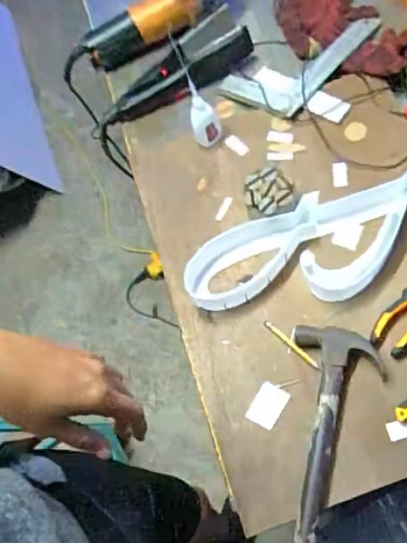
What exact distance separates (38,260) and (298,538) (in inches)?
54.03

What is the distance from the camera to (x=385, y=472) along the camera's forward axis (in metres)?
0.566

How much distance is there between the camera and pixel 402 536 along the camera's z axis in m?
0.688

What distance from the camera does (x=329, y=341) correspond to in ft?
2.093

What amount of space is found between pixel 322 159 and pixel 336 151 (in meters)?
0.028

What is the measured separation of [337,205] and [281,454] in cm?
34.8

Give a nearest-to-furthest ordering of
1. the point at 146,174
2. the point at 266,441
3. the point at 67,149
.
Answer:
1. the point at 266,441
2. the point at 146,174
3. the point at 67,149

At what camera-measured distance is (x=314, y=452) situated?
587mm

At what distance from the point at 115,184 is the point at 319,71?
96.9 cm

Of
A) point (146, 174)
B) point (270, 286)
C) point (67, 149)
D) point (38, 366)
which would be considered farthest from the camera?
point (67, 149)

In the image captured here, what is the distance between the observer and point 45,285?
1715 mm

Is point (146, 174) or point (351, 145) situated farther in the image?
point (146, 174)

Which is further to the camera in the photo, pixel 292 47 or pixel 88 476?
pixel 292 47

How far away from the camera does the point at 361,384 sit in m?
0.625

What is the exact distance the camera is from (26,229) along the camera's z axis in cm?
176.7

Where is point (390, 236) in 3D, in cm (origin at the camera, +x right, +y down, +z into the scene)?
(25.9, -4.7, 68.8)

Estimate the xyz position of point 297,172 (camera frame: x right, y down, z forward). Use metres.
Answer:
(0.142, -0.141, 0.773)

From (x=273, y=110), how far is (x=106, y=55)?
335 mm

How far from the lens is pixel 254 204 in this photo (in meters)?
0.726

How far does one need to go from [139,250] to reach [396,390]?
1151 millimetres

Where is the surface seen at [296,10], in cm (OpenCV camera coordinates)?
(16.3, -42.8, 91.5)

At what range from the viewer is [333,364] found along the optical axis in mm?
628

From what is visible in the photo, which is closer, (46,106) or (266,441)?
(266,441)
